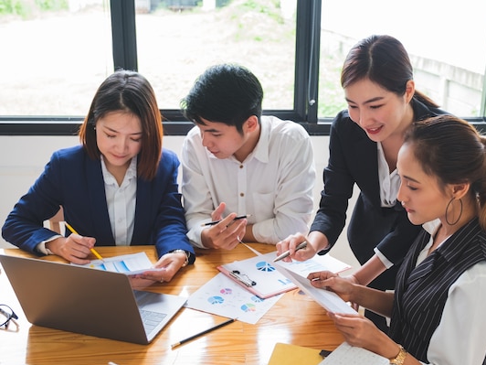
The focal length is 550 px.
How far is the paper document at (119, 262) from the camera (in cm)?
161.3
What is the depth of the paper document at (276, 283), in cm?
159.0
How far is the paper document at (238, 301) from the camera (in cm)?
142.6
